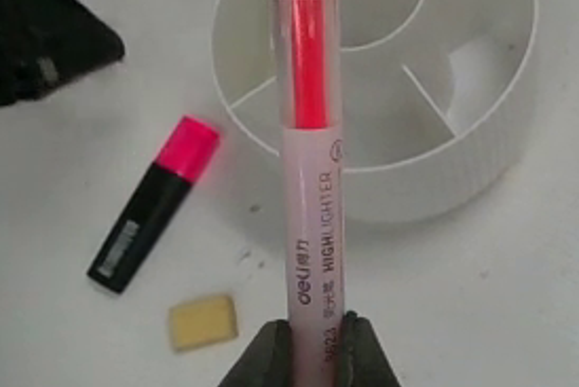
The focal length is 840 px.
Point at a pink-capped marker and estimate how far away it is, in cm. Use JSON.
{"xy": [184, 159], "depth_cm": 45.8}
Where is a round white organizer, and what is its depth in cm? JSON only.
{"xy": [404, 49], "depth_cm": 34.4}
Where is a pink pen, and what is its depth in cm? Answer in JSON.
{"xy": [307, 1], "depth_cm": 11.6}
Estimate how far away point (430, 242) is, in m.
0.427
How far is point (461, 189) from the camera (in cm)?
38.6
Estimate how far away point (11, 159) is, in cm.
50.1
